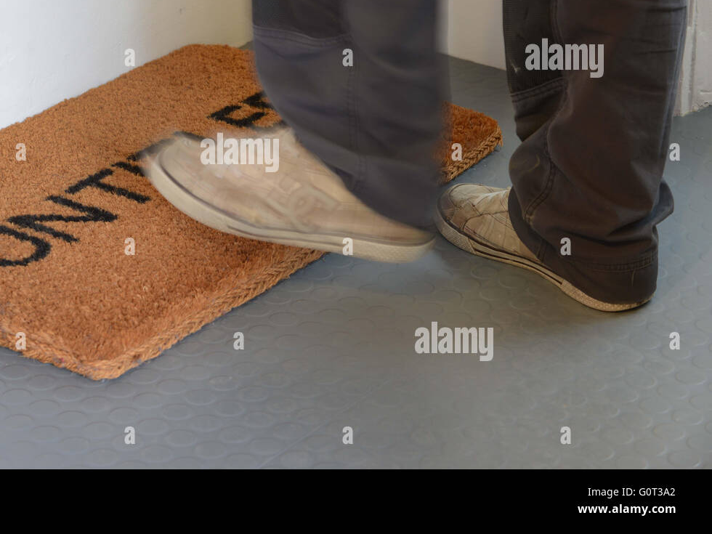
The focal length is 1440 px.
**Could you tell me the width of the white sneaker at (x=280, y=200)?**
0.10 metres.

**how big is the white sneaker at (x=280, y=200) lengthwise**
0.29 metres.

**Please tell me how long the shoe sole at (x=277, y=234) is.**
0.28 metres.

